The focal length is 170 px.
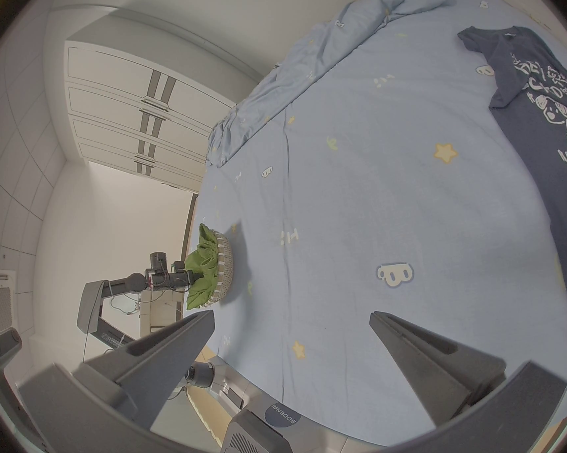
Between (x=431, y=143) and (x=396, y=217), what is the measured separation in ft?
0.45

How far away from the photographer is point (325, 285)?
28.7 cm

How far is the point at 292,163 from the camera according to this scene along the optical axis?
0.45m

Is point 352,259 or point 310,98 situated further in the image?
point 310,98

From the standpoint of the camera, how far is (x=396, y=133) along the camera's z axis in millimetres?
246

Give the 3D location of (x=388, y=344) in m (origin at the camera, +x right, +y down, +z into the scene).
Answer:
(0.053, 0.059, 0.066)

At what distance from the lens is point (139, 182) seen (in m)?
2.77

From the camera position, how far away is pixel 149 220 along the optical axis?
2.85 m

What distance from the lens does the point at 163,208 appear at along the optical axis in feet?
10.03

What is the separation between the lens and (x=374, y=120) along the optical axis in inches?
11.12

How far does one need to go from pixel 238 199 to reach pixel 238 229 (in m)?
0.13

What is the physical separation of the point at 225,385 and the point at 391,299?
0.51 metres

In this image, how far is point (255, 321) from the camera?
1.327ft

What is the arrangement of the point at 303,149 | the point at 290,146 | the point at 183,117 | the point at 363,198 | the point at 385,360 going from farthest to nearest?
the point at 183,117
the point at 290,146
the point at 303,149
the point at 363,198
the point at 385,360

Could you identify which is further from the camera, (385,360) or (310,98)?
(310,98)

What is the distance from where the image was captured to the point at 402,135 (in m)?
0.24

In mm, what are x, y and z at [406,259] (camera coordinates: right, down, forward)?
(169, 45, 200)

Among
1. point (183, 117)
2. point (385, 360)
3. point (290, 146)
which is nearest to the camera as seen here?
point (385, 360)

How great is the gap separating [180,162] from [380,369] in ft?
7.12

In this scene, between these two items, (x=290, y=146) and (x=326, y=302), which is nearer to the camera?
(x=326, y=302)

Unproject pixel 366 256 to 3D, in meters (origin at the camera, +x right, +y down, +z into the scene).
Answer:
(0.129, 0.047, 0.246)

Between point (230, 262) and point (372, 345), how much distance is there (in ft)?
1.38

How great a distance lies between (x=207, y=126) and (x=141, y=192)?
8.674 ft
